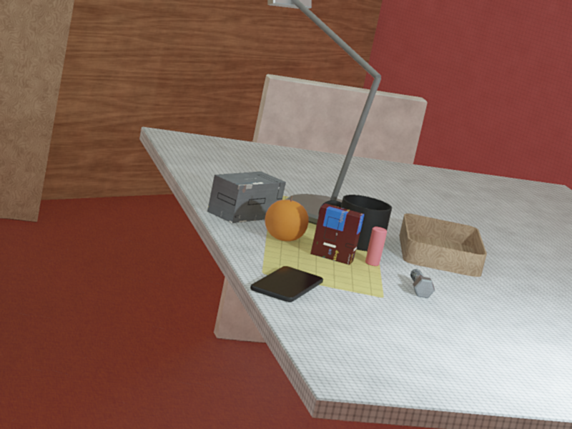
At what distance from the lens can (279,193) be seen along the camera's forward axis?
9.263 feet

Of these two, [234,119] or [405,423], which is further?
[234,119]

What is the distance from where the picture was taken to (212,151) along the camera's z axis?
3238 mm

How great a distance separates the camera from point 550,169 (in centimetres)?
560.8

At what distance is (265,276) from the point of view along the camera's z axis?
8.110ft

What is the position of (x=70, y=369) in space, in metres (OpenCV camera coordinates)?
(-0.547, 0.393, 3.929)

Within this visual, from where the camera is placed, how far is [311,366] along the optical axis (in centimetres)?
215.2

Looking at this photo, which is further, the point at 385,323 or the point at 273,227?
the point at 273,227

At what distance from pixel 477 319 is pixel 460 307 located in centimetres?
5.2

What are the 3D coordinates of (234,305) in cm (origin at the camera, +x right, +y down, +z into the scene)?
(-14.5, 25.5, 433.2)

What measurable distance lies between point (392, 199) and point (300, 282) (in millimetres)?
728

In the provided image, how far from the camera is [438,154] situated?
5.977 m

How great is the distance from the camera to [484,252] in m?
2.763

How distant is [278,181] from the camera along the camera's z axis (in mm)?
2820

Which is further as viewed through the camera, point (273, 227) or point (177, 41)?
point (177, 41)

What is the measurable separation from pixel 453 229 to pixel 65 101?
8.451ft

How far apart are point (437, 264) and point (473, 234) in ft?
0.655

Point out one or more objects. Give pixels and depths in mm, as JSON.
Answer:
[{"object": "tray", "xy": [444, 239], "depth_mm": 2921}, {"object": "bolt", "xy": [422, 284], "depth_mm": 2553}]
